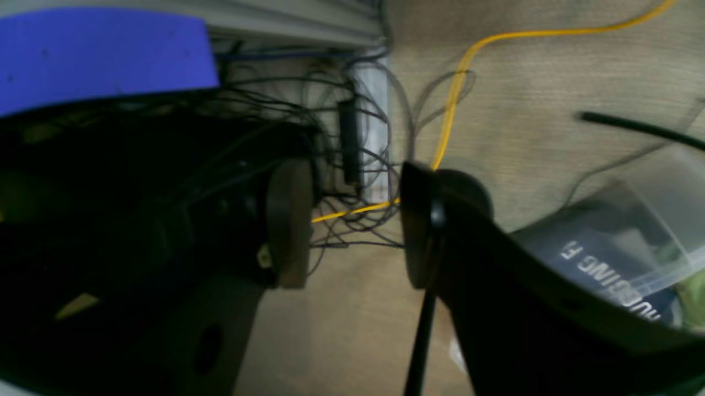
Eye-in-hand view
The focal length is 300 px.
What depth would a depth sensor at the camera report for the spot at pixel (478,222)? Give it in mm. 77 mm
